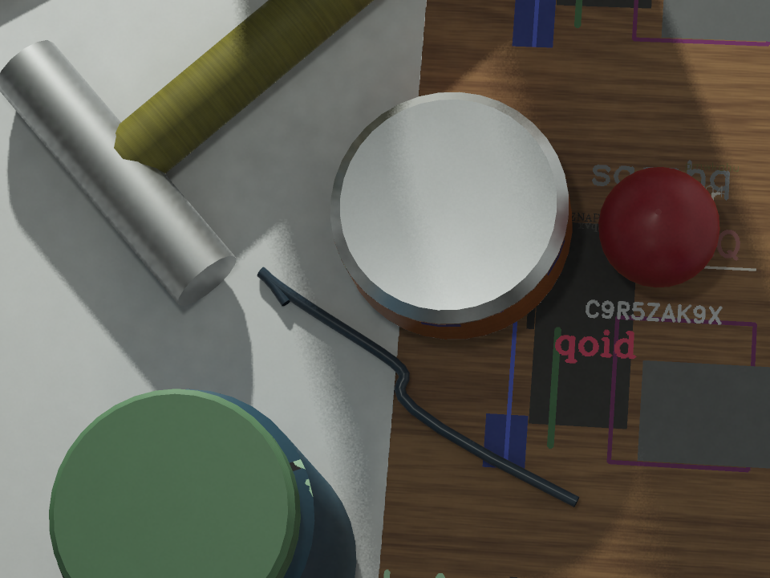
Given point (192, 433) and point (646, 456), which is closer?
point (192, 433)

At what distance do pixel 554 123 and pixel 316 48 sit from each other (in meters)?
0.09

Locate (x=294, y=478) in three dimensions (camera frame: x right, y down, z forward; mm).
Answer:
(-28, 59, 789)

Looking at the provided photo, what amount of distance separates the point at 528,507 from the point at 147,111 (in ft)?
0.66

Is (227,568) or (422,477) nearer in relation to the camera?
(227,568)

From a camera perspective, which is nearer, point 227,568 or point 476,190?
point 227,568

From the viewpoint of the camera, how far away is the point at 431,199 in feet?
2.93

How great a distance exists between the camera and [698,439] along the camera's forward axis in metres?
0.90

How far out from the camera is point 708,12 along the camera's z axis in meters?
0.93

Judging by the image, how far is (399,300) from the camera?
88.5 centimetres

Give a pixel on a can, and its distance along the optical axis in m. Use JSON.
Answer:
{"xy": [451, 215], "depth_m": 0.890}

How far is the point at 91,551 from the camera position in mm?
780

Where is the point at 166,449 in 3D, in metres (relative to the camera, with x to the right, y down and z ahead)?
(-0.068, 0.050, 0.784)

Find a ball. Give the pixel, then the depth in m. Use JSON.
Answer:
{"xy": [658, 227], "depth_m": 0.874}

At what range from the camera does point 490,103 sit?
89.9 centimetres

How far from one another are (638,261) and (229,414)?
0.17 meters

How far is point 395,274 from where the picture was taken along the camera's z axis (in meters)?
0.89

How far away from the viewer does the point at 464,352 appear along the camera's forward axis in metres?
0.92

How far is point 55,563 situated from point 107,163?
0.480 ft
